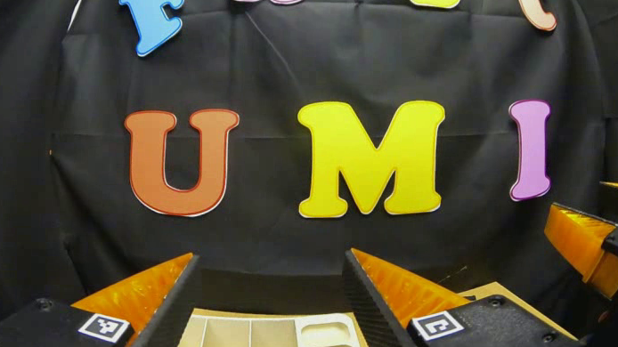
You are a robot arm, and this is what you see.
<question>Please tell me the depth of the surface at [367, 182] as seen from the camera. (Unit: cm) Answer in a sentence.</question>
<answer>The surface at [367, 182] lies at roughly 59.5 cm from the camera.</answer>
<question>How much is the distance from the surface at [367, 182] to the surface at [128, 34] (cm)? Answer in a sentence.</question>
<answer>The vector from the surface at [367, 182] to the surface at [128, 34] has a length of 74.2 cm.</answer>
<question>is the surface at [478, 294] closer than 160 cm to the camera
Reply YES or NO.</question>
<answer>YES</answer>
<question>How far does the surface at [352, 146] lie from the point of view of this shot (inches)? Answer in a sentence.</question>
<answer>From the lens, the surface at [352, 146] is about 22.8 in away.</answer>
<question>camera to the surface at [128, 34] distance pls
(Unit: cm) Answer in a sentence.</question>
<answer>Looking through the camera, the surface at [128, 34] is about 54.8 cm away.</answer>
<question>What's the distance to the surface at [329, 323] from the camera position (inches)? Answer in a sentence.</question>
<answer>Measured from the camera, the surface at [329, 323] is 16.7 in away.</answer>
